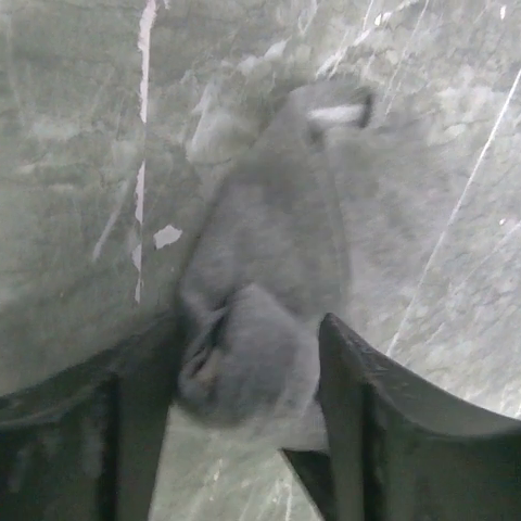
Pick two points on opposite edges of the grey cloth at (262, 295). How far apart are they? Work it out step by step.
Physical size ≈ 11.8 cm
Opposite edges: (242, 439), (292, 91)
Size in the image = √((292 − 242)² + (439 − 91)²) = 352 px
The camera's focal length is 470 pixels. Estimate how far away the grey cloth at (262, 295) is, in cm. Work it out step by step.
Distance from the camera = focal length × physical size ÷ size in the image = 470 × 11.8 ÷ 352 = 15.8 cm
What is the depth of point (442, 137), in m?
0.20
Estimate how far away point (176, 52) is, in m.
0.13
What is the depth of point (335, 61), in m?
0.16
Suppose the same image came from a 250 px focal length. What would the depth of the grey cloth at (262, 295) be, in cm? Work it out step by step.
Distance from the camera = focal length × physical size ÷ size in the image = 250 × 11.8 ÷ 352 = 8.4 cm
